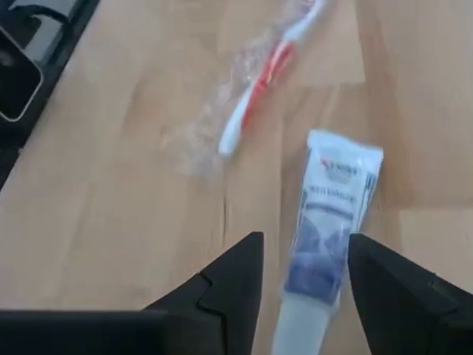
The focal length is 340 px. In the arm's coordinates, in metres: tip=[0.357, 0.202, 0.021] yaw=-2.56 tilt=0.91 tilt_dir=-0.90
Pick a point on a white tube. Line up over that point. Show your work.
White tube: pixel (327, 227)
Spot straight below the gripper: (313, 254)
Gap right in the image ≈ 0.005 m
Gap up in the image ≈ 0.011 m
Image right, in the arm's axes = (cos(yaw), sin(yaw)) = (cos(-2.56), sin(-2.56)) = (-0.836, -0.549)
Image up, in the arm's axes = (-sin(yaw), cos(yaw)) = (0.549, -0.836)
Move = gap right × image right + gap up × image up = 0.005 × (-0.836, -0.549) + 0.011 × (0.549, -0.836) = (0.002, -0.012) m
Goal = tip + move = (0.357, 0.202) + (0.002, -0.012) = (0.359, 0.190) m
Distance to move = √(0.002² + (-0.012)²) = 0.012 m
Lined up to begin with (within 0.02 m)? 0.012 < 0.02, so yes
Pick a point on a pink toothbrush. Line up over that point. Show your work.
Pink toothbrush: pixel (258, 88)
Spot straight below the gripper: (313, 254)
Gap right in the image ≈ -0.027 m
Gap up in the image ≈ 0.101 m
Image right, in the arm's axes = (cos(yaw), sin(yaw)) = (cos(-2.56), sin(-2.56)) = (-0.836, -0.549)
Image up, in the arm's axes = (-sin(yaw), cos(yaw)) = (0.549, -0.836)
Move = gap right × image right + gap up × image up = -0.027 × (-0.836, -0.549) + 0.101 × (0.549, -0.836) = (0.078, -0.070) m
Goal = tip + move = (0.357, 0.202) + (0.078, -0.070) = (0.435, 0.132) m
Distance to move = √(0.078² + (-0.070)²) = 0.105 m
Lined up to begin with (within 0.02 m)? 0.105 ≥ 0.02, so no
